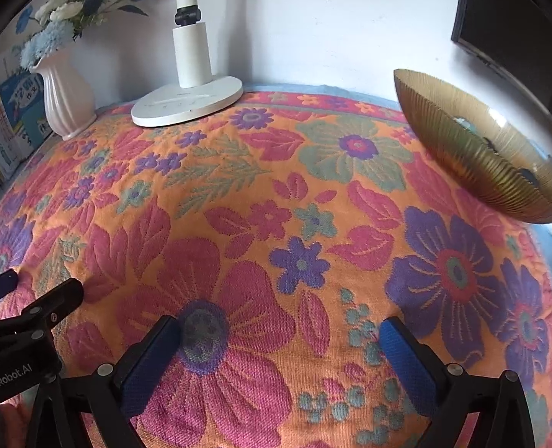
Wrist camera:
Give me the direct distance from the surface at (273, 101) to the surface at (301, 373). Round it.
As the crow flies, the surface at (273, 101) to the surface at (301, 373) is 29cm.
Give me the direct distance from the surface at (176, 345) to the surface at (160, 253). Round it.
As the crow flies, the surface at (176, 345) to the surface at (160, 253) is 6cm.
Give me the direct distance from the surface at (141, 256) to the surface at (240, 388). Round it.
As the crow flies, the surface at (141, 256) to the surface at (240, 388) is 10cm.
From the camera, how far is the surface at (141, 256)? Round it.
Relative to the camera, the surface at (141, 256) sits at a depth of 13cm.
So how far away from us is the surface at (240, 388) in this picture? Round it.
The distance between the lens and the surface at (240, 388) is 9cm.
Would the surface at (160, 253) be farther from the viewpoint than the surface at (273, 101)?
no
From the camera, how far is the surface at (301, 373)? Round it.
By my estimate, the surface at (301, 373) is 9cm from the camera.
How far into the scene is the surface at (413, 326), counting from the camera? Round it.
Seen from the camera, the surface at (413, 326) lies at a depth of 10cm.
